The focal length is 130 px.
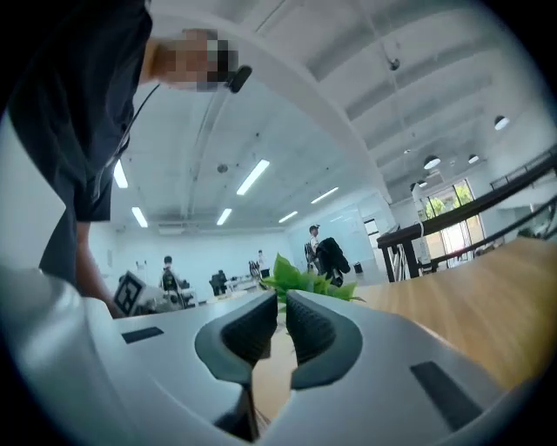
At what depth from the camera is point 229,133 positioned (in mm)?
2261

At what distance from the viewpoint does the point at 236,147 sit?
2661 millimetres

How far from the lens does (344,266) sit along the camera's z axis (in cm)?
203.8

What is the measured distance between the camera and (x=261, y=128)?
238.3 centimetres

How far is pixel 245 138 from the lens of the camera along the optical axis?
2495 millimetres

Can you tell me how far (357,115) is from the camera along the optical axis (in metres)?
2.235
